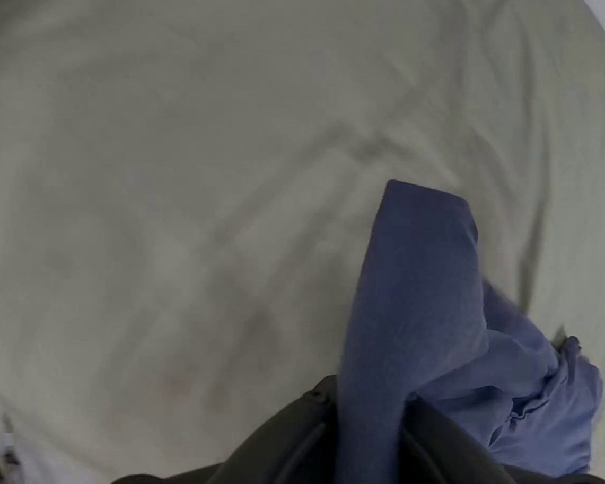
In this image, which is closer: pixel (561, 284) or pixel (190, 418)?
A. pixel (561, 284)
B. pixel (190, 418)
B. pixel (190, 418)
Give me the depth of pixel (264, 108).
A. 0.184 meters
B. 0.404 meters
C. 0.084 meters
A. 0.184 meters
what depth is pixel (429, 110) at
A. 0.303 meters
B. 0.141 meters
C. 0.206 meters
C. 0.206 meters
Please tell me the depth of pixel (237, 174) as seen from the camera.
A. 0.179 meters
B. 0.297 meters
A. 0.179 meters
